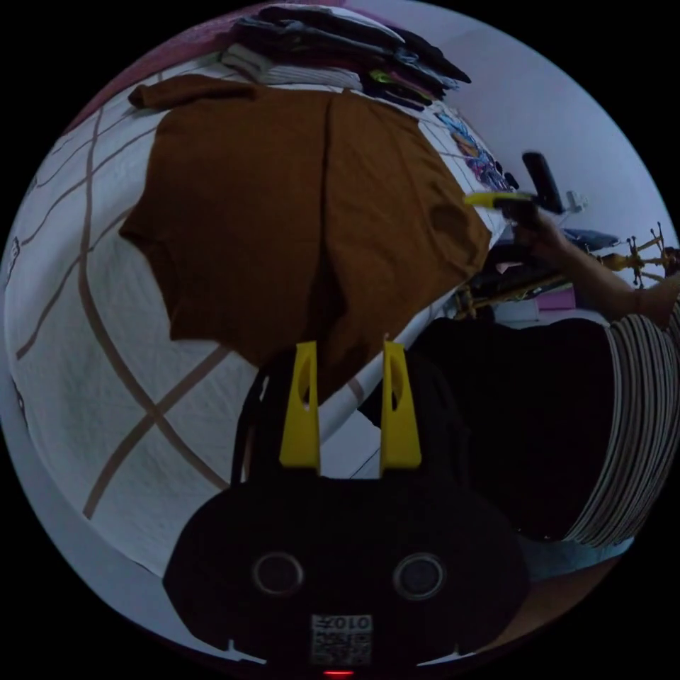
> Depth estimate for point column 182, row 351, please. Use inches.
5.6 in
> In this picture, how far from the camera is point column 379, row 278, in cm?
21.7 cm
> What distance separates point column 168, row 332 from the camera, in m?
0.134 m
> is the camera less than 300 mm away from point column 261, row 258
Yes
